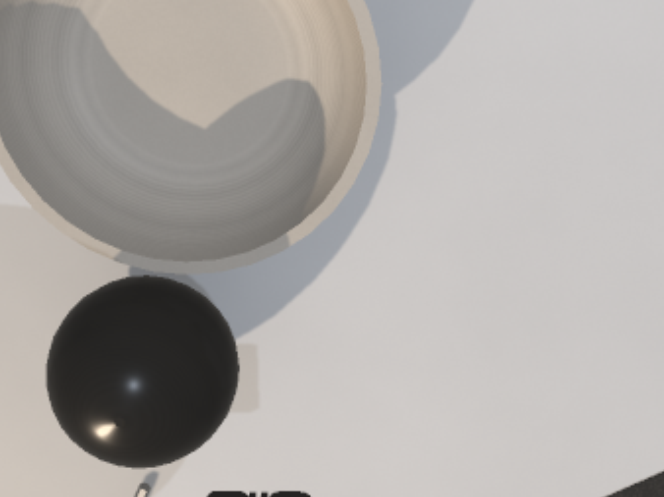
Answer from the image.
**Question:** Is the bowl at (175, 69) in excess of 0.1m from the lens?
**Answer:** Yes

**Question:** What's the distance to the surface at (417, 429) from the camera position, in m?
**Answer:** The surface at (417, 429) sits about 0.240m away.

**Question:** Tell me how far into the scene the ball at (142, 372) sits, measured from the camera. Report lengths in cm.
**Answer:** Estimated at 19.2cm.

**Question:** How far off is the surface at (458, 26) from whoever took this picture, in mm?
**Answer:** Maybe 201mm.

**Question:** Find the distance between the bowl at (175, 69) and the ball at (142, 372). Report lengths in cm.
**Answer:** I get 6.6cm.

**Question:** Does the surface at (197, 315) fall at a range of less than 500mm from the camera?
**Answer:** Yes

